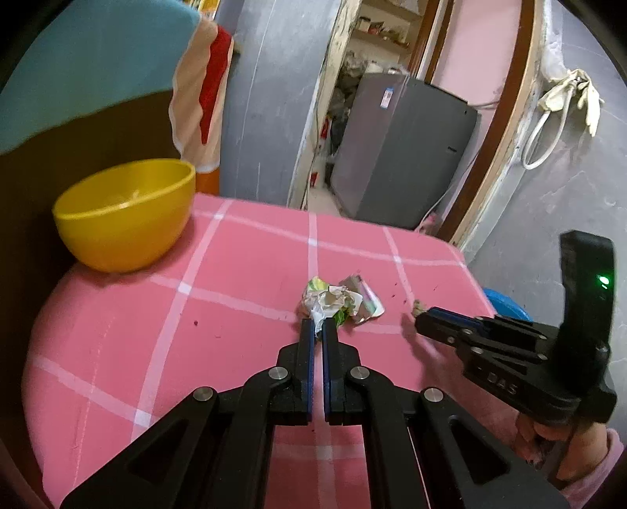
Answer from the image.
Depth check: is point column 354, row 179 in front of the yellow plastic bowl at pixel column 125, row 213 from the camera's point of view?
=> No
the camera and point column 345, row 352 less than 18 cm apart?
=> Yes
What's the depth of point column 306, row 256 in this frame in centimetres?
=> 23.1
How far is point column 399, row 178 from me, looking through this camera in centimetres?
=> 100.9
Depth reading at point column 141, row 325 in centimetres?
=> 12.1
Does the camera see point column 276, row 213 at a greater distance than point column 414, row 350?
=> Yes
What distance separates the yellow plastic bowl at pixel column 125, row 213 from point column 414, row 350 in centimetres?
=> 22.7
